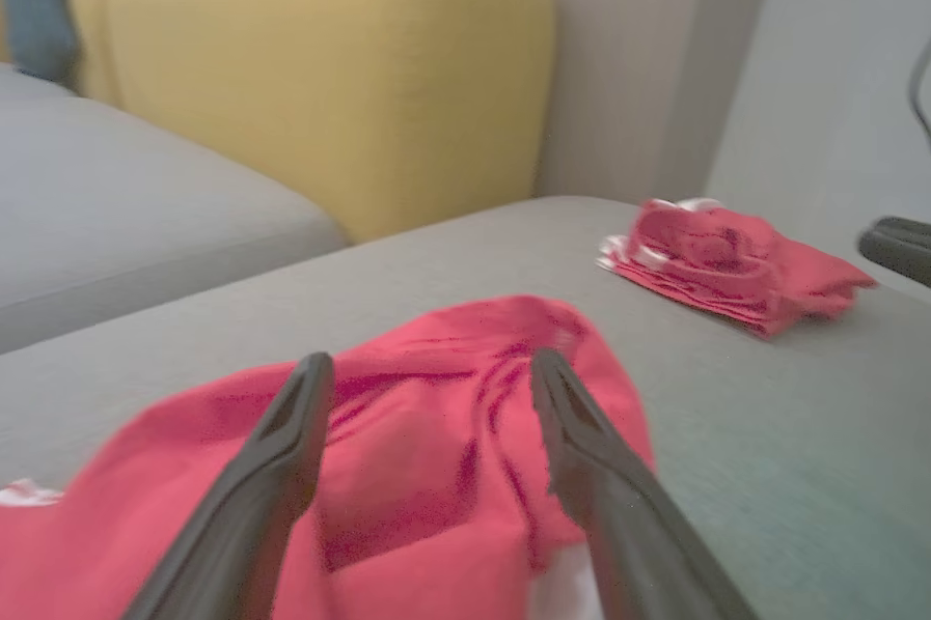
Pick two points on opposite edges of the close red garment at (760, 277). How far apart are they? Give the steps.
True size ≈ 16.8 cm
Endpoints: (633, 223), (842, 312)
Size in the image = √((842 - 633)² + (312 - 223)²) = 227 px
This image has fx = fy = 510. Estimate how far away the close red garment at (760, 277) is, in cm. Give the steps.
Depth = focal length × true size / size in the image = 510 × 16.8 / 227 = 37.7 cm
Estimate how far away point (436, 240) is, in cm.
48.6
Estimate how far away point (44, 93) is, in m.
1.254
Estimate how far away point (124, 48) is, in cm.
117.4
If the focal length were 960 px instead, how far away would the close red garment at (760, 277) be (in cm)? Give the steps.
Depth = focal length × true size / size in the image = 960 × 16.8 / 227 = 71.0 cm
